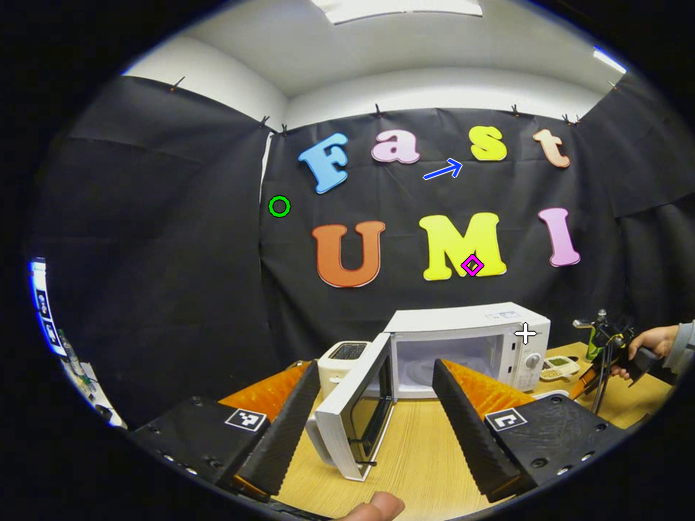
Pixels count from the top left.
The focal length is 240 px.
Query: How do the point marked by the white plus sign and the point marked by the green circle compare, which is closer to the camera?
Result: The point marked by the white plus sign
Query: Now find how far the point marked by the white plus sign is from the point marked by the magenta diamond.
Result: 0.460 m
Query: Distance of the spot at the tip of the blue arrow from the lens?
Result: 0.820 m
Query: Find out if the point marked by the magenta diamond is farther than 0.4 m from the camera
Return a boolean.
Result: True
